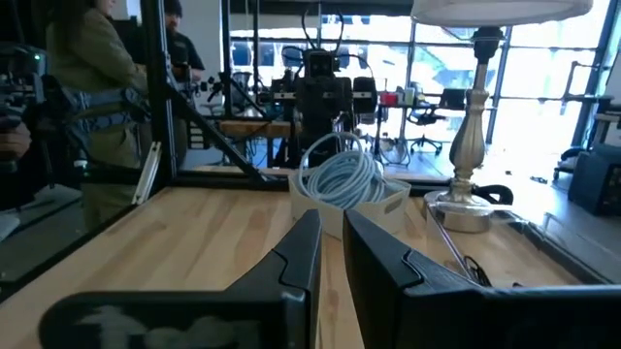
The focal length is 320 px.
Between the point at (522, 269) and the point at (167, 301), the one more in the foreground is the point at (167, 301).
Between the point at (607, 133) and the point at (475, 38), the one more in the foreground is the point at (475, 38).
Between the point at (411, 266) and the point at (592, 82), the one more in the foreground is the point at (411, 266).
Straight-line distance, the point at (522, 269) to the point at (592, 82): 446 centimetres.
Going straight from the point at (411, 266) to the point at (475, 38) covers 57 centimetres.
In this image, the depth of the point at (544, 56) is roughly 373 centimetres.
